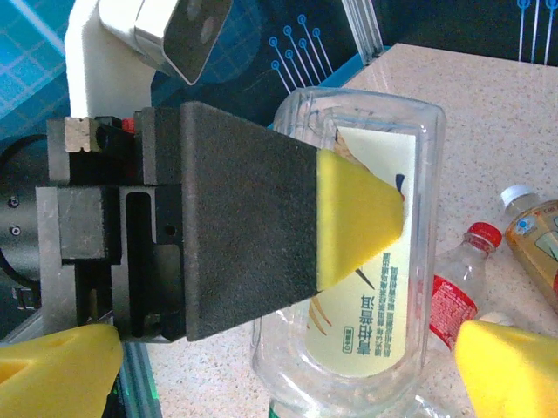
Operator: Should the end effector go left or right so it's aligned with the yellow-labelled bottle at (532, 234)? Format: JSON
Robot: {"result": "right"}
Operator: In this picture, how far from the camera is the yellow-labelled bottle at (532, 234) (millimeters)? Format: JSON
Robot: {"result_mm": 293}
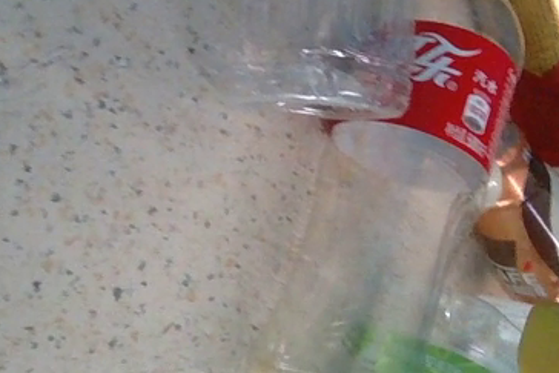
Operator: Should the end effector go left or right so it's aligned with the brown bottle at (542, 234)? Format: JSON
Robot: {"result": "right"}
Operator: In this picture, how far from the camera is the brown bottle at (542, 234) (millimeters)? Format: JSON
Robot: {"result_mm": 283}
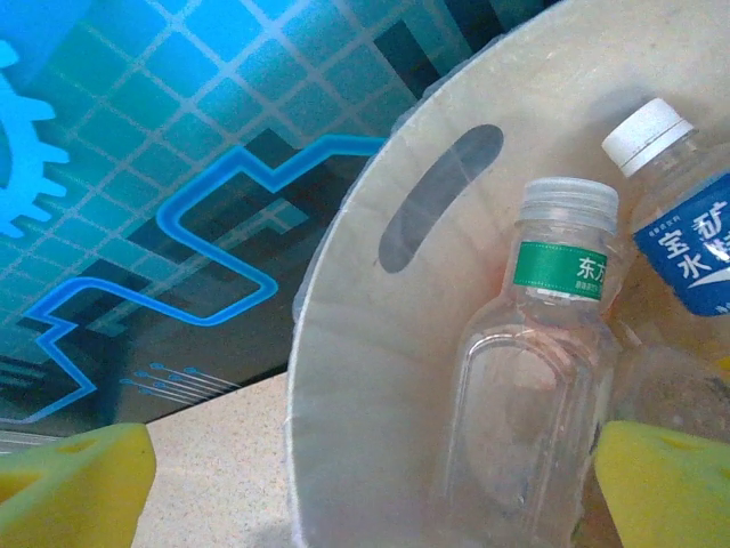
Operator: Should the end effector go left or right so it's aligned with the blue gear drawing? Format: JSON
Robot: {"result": "left"}
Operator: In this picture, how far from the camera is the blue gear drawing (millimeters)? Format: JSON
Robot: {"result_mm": 272}
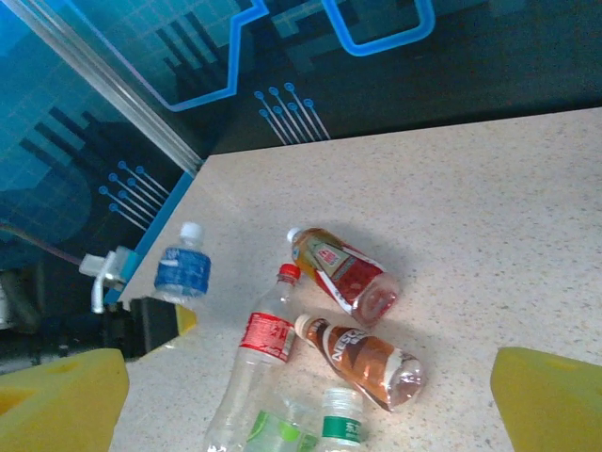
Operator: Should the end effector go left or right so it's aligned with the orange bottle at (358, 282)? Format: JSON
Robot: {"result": "right"}
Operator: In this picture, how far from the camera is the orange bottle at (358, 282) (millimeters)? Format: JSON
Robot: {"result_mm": 406}
